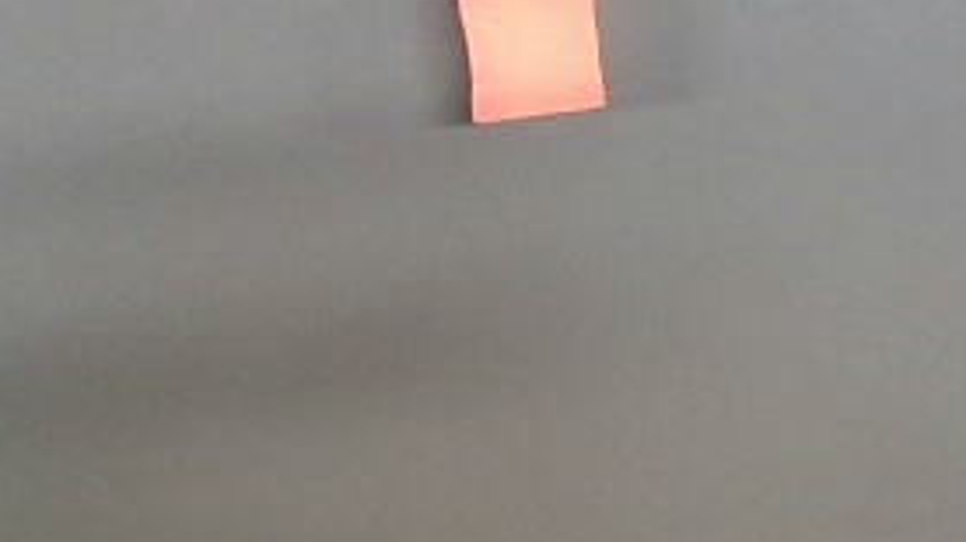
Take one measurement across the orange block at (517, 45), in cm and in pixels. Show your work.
True size ~ 5.6 cm
Edges: (471, 51), (596, 36)
Apparent size = sqrt((596 - 471)**2 + (51 - 36)**2) = 126 px
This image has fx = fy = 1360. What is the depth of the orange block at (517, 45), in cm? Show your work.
Depth = focal length * true size / apparent size = 1360 * 5.6 / 126 = 60.4 cm
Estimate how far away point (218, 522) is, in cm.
68.8
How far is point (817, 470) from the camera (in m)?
0.684
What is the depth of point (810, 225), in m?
0.664
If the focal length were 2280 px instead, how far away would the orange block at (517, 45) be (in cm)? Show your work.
Depth = focal length * true size / apparent size = 2280 * 5.6 / 126 = 101.3 cm
